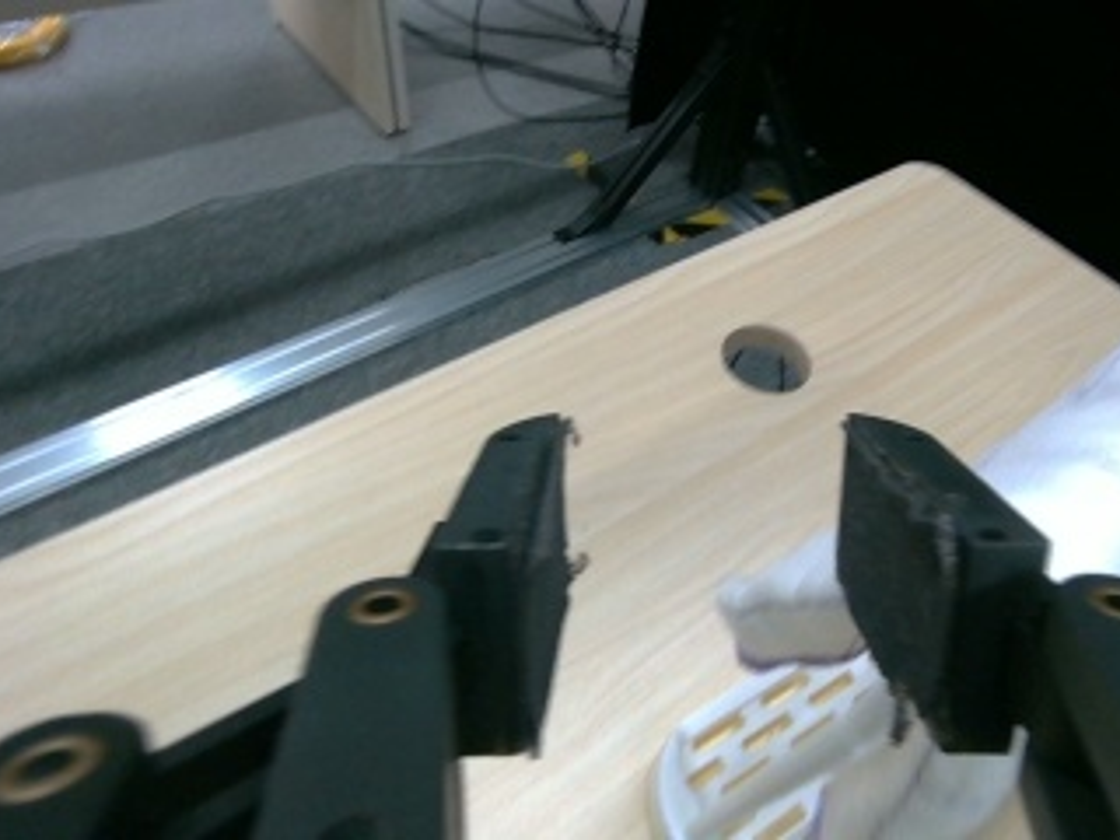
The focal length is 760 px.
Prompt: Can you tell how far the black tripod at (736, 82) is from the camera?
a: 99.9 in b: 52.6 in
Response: b

